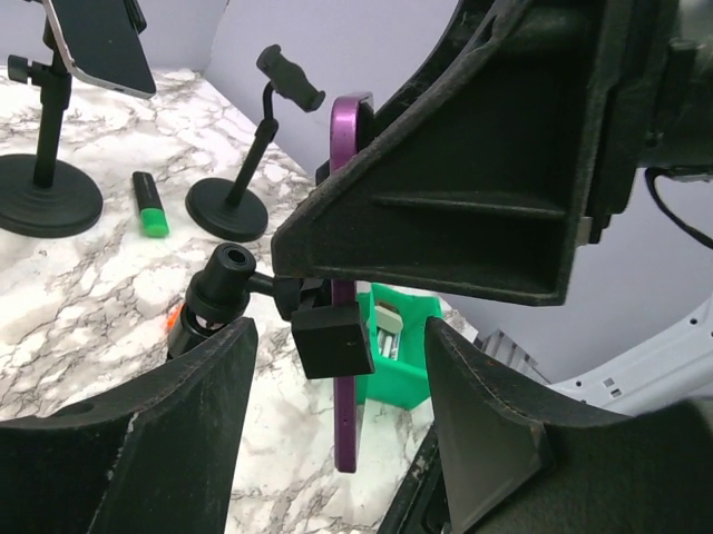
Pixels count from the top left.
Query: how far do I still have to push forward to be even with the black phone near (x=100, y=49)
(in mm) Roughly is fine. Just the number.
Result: 244
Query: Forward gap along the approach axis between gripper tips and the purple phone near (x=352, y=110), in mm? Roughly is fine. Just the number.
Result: 30
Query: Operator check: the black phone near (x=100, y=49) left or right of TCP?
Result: left
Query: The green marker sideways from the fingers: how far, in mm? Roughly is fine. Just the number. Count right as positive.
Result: -229
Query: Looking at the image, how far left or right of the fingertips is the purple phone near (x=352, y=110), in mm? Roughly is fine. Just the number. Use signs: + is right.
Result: +5
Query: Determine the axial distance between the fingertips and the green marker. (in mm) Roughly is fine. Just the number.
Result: 282
